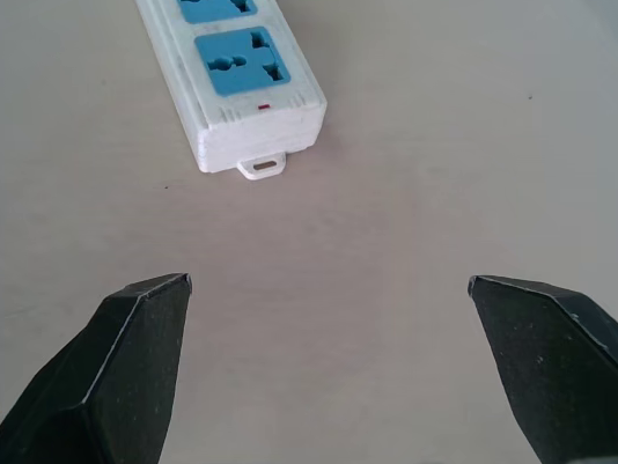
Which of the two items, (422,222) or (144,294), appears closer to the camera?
(144,294)

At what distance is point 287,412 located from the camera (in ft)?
0.548

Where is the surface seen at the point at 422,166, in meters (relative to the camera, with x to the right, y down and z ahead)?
(0.059, -0.034, 0.238)

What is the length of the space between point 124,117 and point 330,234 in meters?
0.111

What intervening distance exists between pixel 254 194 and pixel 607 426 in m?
0.166

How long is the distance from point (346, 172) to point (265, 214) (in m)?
0.047

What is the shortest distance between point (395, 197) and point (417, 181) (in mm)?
17

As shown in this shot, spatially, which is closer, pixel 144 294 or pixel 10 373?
pixel 144 294

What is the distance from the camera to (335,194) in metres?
0.219

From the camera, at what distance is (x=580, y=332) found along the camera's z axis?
0.227 ft

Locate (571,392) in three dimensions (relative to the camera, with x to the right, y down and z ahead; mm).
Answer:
(41, 25, 71)

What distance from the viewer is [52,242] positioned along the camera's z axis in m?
0.182

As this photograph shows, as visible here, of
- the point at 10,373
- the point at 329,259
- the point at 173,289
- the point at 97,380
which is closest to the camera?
the point at 97,380

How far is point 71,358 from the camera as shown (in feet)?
0.205

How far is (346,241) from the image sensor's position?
0.685ft

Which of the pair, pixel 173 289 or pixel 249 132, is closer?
pixel 173 289

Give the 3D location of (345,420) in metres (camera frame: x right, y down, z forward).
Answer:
(0.014, 0.071, 0.170)

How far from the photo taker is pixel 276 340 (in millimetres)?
181

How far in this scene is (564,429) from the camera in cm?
7.2

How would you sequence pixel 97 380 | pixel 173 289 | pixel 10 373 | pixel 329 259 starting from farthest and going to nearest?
pixel 329 259
pixel 10 373
pixel 173 289
pixel 97 380

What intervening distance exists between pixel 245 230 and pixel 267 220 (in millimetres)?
11

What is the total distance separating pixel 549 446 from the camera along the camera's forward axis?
76 millimetres

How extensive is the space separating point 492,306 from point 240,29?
6.42 inches
